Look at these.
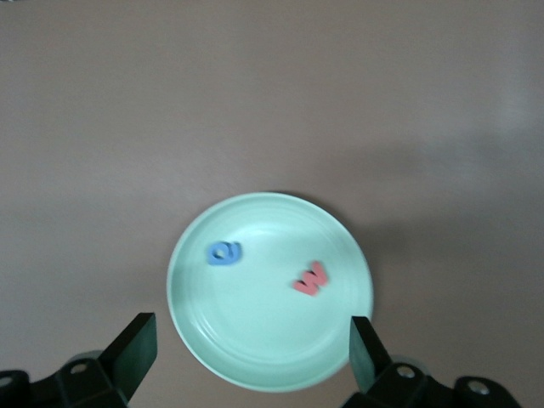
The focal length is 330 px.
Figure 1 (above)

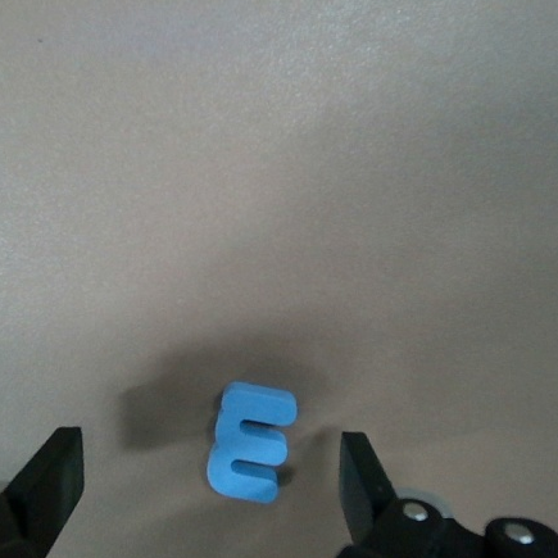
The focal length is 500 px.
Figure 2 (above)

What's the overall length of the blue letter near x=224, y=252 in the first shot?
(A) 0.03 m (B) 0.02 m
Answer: A
